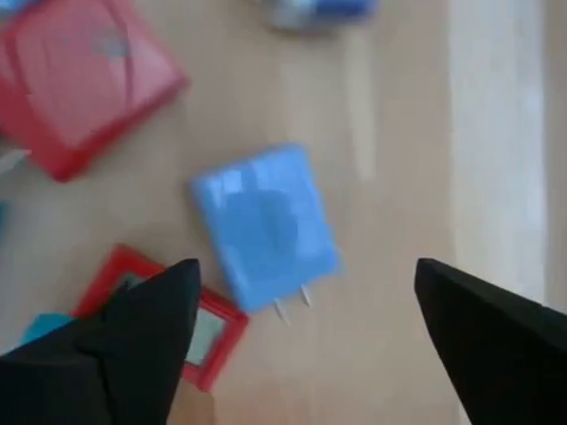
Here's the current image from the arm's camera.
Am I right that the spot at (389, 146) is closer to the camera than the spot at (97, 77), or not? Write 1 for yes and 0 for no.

0

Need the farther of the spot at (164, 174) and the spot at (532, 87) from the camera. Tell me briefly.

Looks like the spot at (532, 87).

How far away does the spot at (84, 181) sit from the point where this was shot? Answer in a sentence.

The depth is 14.6 centimetres.

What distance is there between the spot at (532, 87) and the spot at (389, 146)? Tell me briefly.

Straight line: 10.3 centimetres.

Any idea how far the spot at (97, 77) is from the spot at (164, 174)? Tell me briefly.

~4.6 centimetres

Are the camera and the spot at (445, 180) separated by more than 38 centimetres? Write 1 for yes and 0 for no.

0

